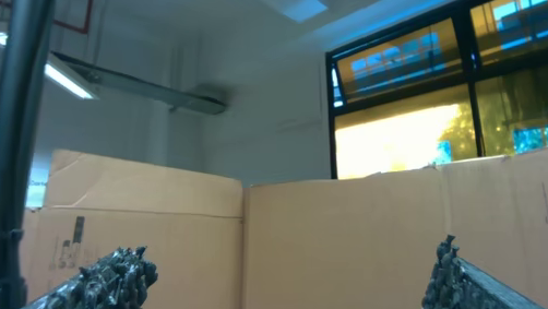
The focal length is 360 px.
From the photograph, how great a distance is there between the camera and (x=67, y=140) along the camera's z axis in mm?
3403

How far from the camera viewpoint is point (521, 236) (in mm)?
673

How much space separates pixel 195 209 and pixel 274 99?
8.127ft

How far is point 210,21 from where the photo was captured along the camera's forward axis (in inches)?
138.09

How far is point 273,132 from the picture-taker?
3514mm

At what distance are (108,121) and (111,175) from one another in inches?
115.13

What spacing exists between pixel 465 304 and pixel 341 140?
309.9 centimetres

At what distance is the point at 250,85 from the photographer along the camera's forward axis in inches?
150.20

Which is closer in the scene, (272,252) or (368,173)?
(272,252)

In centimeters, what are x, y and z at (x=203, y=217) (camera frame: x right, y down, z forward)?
(-23.4, 21.1, 121.2)

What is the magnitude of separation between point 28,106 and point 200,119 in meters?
4.21

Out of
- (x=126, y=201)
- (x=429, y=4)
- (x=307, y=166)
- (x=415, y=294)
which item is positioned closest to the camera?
(x=415, y=294)

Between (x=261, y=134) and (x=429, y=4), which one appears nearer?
(x=429, y=4)

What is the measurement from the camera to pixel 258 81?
3.74 meters

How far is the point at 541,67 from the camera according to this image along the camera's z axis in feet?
7.15

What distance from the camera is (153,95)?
359.0cm

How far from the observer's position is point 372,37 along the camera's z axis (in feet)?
9.62

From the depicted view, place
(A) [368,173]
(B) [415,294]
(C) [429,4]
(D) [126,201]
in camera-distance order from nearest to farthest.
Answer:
(B) [415,294], (D) [126,201], (C) [429,4], (A) [368,173]

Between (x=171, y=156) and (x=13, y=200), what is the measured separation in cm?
397.9

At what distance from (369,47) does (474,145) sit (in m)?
1.20

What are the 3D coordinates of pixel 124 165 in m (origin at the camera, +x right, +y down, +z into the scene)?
(-0.427, 0.030, 1.039)

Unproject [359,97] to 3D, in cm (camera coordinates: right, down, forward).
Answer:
(74.7, -49.5, 303.3)

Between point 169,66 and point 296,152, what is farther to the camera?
point 169,66
